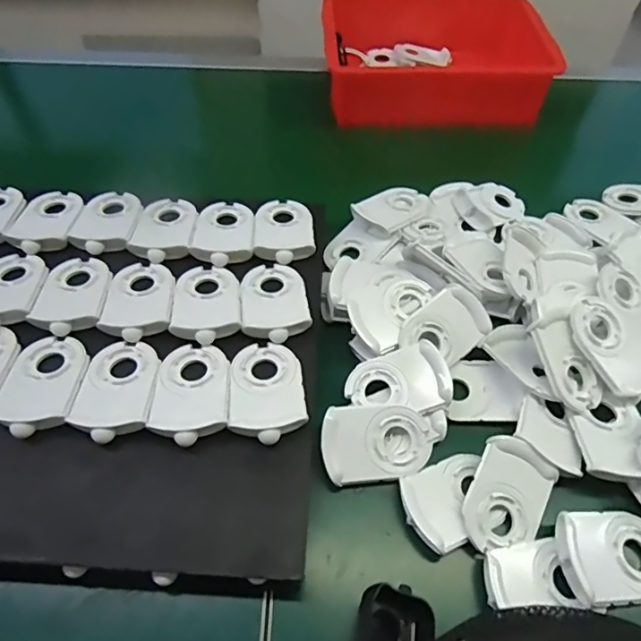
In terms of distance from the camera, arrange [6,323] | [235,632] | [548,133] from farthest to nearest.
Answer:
[548,133] → [6,323] → [235,632]

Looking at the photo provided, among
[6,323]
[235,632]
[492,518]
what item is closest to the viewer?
[235,632]

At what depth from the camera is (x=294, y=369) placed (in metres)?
0.412

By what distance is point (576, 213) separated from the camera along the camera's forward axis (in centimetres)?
58.4

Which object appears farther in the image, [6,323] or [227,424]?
[6,323]

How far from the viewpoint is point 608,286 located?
1.509ft

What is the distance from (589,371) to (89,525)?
1.306 feet

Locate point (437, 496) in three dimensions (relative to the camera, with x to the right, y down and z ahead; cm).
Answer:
(8.7, 13.1, 38.1)

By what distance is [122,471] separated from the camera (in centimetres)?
36.3

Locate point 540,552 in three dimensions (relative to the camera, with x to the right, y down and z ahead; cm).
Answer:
(15.4, 16.3, 35.9)

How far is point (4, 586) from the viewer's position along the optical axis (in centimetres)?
34.5

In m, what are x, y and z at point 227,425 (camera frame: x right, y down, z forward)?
(-0.068, 0.077, 0.373)

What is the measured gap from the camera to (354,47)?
2.542ft

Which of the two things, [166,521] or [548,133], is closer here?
[166,521]

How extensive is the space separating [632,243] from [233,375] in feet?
1.339

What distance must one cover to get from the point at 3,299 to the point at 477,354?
0.414m

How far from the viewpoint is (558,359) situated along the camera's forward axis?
0.413 meters

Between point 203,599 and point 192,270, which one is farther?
point 192,270

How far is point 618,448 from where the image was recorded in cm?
38.9

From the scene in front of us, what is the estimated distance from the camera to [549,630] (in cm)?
30.7

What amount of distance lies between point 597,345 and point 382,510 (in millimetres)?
220

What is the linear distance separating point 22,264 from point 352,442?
339 millimetres

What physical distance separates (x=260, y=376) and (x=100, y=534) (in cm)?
15.4
